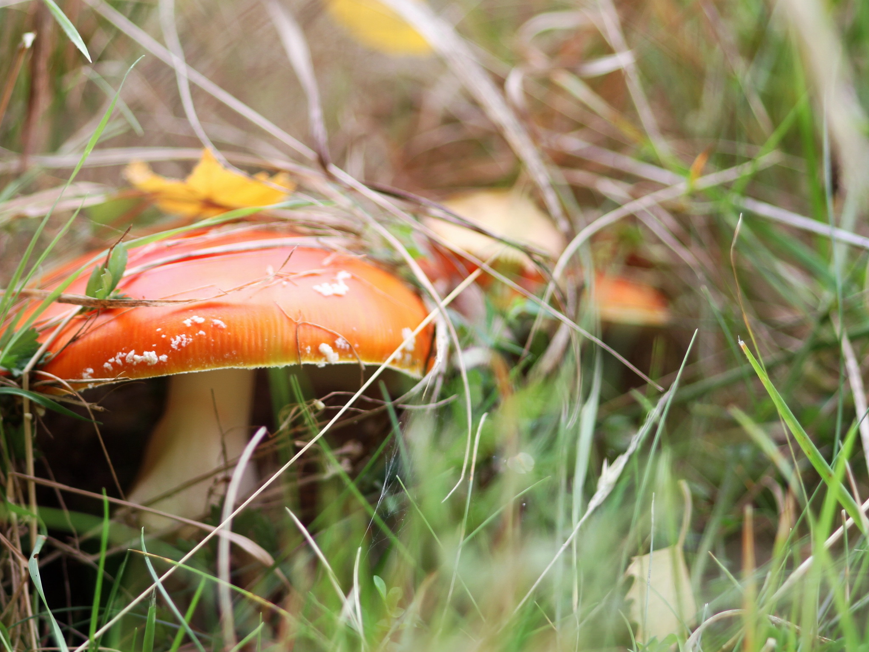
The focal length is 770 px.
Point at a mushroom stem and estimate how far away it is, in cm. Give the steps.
Location: (194, 442)
Opposite edges: (149, 529), (233, 368)
Apparent size = sqrt((233 - 149)**2 + (529 - 368)**2) = 182 px
Real size ~ 5.8 cm
Depth = focal length * real size / apparent size = 770 * 5.8 / 182 = 24.5 cm
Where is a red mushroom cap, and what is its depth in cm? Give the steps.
Location: (239, 308)
Opposite edges: (36, 321), (419, 302)
Apparent size = sqrt((419 - 36)**2 + (321 - 302)**2) = 383 px
Real size ~ 10.0 cm
Depth = focal length * real size / apparent size = 770 * 10.0 / 383 = 20.1 cm
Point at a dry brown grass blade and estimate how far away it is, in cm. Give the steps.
Location: (185, 520)
Opposite edges: (12, 472), (272, 557)
Apparent size = sqrt((272 - 12)**2 + (557 - 472)**2) = 274 px
Real size ~ 7.3 cm
Depth = focal length * real size / apparent size = 770 * 7.3 / 274 = 20.5 cm
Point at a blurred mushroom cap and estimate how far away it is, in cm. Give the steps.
Location: (629, 302)
Opposite edges: (596, 289), (670, 316)
Apparent size = sqrt((670 - 596)**2 + (316 - 289)**2) = 79 px
Real size ~ 3.2 cm
Depth = focal length * real size / apparent size = 770 * 3.2 / 79 = 31.2 cm
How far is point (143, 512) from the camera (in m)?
0.230
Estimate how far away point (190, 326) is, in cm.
19.2
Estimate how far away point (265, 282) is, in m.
0.202
